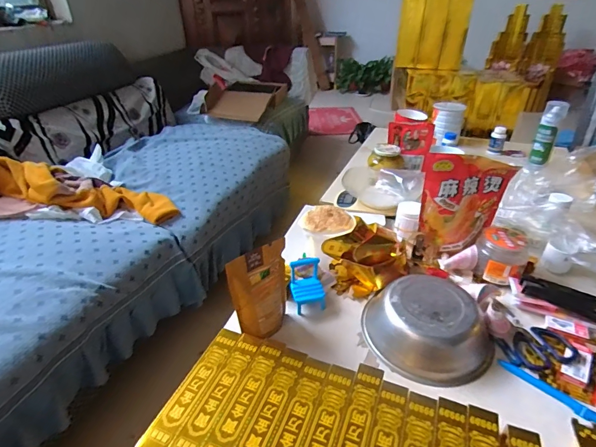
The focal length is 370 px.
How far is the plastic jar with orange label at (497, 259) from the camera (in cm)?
84.8
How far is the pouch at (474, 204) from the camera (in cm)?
86.7
